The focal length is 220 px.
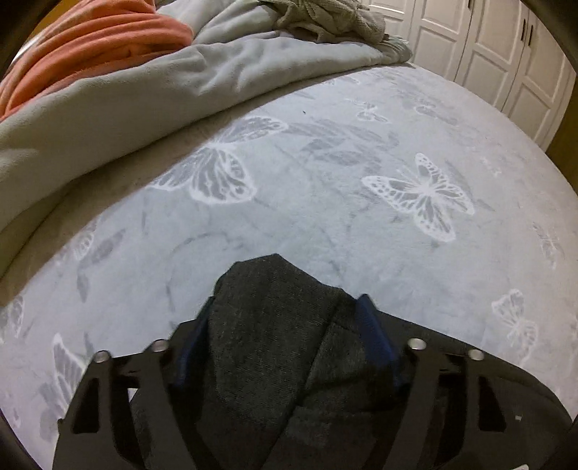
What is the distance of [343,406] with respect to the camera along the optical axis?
0.083 m

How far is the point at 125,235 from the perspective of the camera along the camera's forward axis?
136mm

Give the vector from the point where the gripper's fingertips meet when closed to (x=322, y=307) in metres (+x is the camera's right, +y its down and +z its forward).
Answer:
(0.017, -0.002, -0.019)

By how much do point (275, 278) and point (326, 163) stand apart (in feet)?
0.382

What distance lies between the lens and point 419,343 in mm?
66

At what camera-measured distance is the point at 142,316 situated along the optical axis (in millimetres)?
107

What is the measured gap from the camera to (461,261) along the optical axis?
0.432 ft

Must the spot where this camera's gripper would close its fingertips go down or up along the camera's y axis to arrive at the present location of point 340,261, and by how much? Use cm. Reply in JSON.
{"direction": "up", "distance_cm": 2.4}

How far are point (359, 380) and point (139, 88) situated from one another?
275mm

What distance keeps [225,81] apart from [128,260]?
21.7 cm

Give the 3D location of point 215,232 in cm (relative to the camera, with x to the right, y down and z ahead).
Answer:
(-4.9, -0.7, 14.0)

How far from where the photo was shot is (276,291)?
0.109m

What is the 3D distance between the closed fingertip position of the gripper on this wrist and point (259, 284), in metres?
0.031

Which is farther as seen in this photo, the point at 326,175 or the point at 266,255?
the point at 326,175

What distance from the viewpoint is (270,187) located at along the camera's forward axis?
16.2cm

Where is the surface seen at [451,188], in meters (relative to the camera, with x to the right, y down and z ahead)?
(0.160, -0.055, 0.176)

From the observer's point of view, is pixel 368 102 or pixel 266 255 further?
pixel 368 102

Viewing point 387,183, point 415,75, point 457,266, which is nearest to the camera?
point 457,266

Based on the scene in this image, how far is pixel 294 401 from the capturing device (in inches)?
3.33

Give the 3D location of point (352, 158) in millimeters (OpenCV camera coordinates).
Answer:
(56, -76, 186)

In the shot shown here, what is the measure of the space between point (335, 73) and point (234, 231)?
0.400 metres

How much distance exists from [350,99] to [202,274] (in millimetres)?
302

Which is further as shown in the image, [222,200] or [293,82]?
[293,82]

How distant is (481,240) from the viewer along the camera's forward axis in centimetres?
14.2

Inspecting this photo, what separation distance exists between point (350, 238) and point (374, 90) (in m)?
0.326

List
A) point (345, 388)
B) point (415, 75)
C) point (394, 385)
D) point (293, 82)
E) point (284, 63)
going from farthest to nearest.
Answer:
point (415, 75) → point (293, 82) → point (284, 63) → point (345, 388) → point (394, 385)

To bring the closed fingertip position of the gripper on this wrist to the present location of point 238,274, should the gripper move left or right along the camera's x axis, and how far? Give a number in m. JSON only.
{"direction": "left", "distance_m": 0.027}
